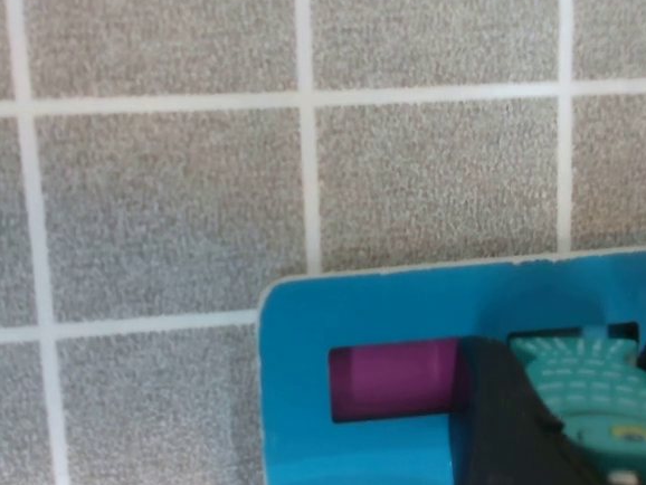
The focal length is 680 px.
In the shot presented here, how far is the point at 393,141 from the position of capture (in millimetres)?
121

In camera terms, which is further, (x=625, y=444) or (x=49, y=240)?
(x=49, y=240)

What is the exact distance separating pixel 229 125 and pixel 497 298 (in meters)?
0.056

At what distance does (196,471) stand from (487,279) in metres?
0.062

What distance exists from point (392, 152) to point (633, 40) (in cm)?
4.8

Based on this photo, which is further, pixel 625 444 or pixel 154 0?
pixel 154 0

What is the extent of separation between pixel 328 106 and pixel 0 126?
0.055 metres

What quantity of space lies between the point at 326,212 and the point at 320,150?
0.036 feet

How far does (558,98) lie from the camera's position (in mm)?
123

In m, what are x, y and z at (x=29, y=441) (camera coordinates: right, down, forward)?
(-0.051, 0.035, 0.119)

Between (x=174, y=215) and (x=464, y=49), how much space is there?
0.058 meters

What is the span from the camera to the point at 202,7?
11.5cm

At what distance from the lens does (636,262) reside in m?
0.121

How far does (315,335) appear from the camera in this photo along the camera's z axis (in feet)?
0.387

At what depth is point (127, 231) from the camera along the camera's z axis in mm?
117

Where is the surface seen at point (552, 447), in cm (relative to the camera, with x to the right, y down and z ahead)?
(2.5, 2.3, 7.6)

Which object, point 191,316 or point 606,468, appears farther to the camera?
point 191,316

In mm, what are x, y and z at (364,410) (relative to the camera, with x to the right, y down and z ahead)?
(7, 30, 121)

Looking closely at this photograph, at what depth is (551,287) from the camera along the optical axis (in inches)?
4.75

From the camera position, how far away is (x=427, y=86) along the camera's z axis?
0.120 meters

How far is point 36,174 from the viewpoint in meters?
0.115
